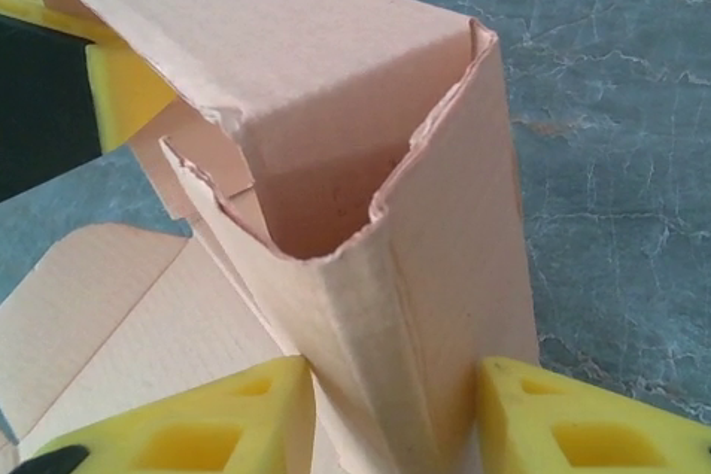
### Can you tell how far the salmon paper box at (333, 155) is from the camera?
3 inches

